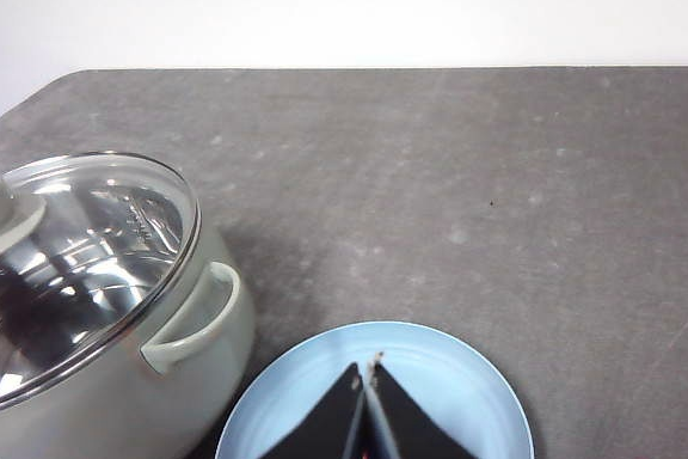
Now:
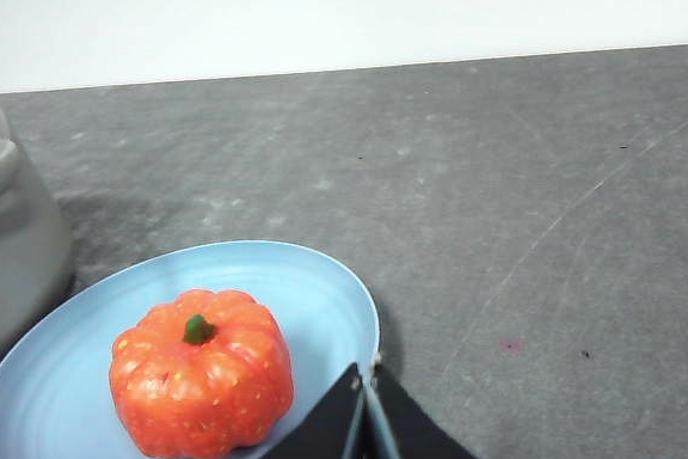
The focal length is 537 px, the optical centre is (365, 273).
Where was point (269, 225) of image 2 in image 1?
[411, 284]
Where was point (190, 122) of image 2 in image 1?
[320, 133]
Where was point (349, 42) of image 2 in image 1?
[474, 39]
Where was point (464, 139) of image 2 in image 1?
[597, 189]
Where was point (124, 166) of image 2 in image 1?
[267, 189]
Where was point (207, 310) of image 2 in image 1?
hidden
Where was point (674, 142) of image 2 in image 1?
out of view
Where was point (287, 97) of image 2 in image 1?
[411, 105]
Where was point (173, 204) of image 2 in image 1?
[320, 246]
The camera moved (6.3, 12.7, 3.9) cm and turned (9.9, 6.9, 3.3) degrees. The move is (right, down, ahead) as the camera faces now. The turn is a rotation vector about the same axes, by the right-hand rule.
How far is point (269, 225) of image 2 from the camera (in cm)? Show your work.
Match in image 1: (411, 284)
Lens distortion: small
Without the rotation = (411, 284) rotated by (-9.9, -6.9, -3.3) degrees = (350, 377)
Disparity in y = 377 - 225 = 152 px
Pixels from centre = 377 - 273 = 104 px
Depth = (focal length * move down - pixels from centre * move ahead) / disparity = (537 * 12.7 - 104 * 3.9) / 152 = (6819.9 - 405.6) / 152 = 6414.3 / 152 = 42.2 cm
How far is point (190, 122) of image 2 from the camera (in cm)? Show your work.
Match in image 1: (320, 133)
Lens distortion: small
Without the rotation = (320, 133) rotated by (-9.9, -6.9, -3.3) degrees = (251, 232)
Disparity in y = 232 - 122 = 110 px
Pixels from centre = 232 - 273 = -41 px
Depth = (focal length * move down - pixels from centre * move ahead) / disparity = (537 * 12.7 - (-41) * 3.9) / 110 = (6819.9 - (-159.9)) / 110 = 6979.8 / 110 = 63.5 cm
